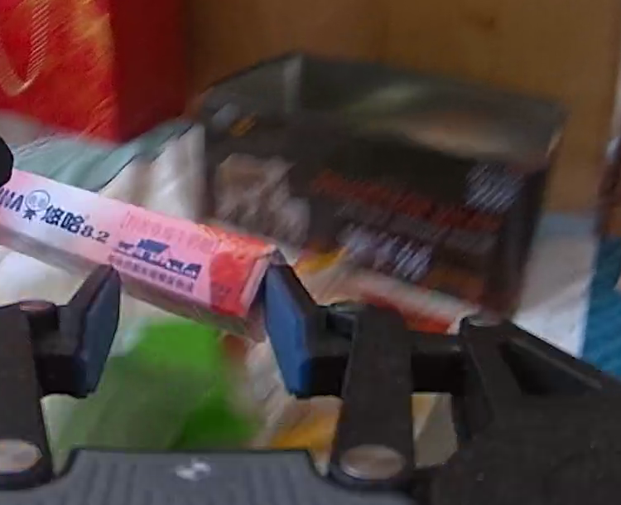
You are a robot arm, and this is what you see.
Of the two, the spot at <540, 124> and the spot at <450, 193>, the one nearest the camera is the spot at <450, 193>.
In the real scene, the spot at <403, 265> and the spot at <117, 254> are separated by 19.9 cm, point to point.
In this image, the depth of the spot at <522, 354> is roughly 8.7 cm.
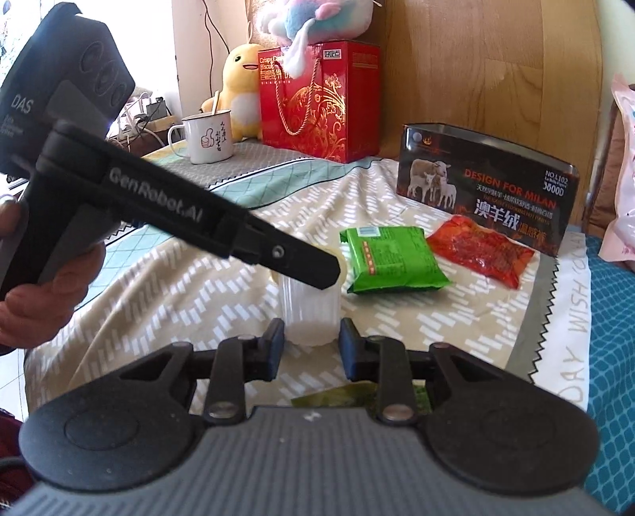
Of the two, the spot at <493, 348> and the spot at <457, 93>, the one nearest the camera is the spot at <493, 348>.
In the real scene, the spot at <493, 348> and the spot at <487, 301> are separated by 4.3 cm, point to point.
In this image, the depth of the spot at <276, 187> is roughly 34.4 cm.
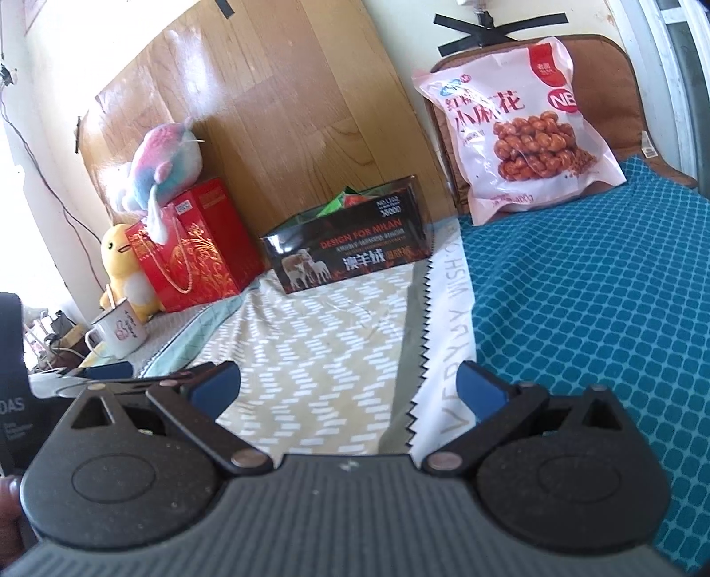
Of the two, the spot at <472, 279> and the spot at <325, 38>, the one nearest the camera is the spot at <472, 279>.
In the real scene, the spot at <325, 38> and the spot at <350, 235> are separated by 29.9 cm, point to point.
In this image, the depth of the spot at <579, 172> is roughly 28.3 cm.
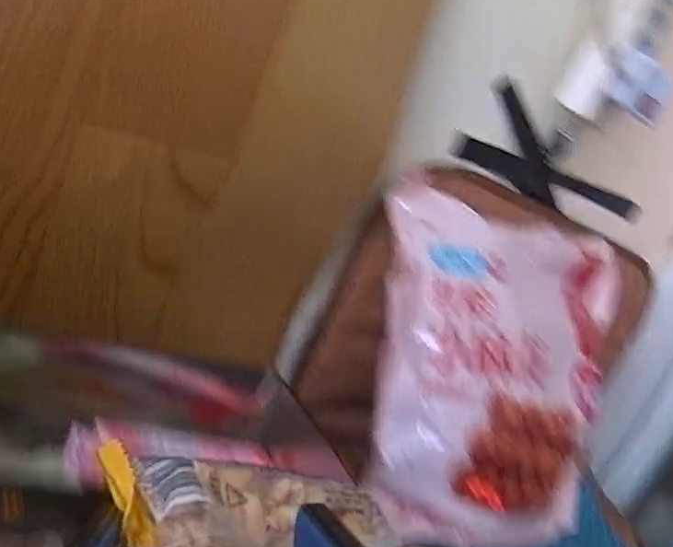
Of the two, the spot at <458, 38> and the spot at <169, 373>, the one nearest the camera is the spot at <169, 373>.
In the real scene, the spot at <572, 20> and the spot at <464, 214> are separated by 17.4 cm, point to point.
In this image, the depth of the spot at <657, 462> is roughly 66.7 cm.
